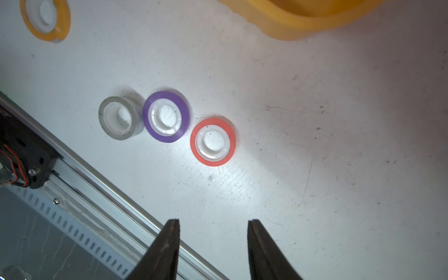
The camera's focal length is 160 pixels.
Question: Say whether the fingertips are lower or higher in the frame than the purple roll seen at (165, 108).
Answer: lower

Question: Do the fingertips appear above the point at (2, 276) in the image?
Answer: yes

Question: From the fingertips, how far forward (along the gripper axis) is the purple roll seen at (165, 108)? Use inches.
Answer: 4.5 inches

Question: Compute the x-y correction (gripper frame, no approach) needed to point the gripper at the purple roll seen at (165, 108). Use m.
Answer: left 0.062 meters, up 0.037 meters

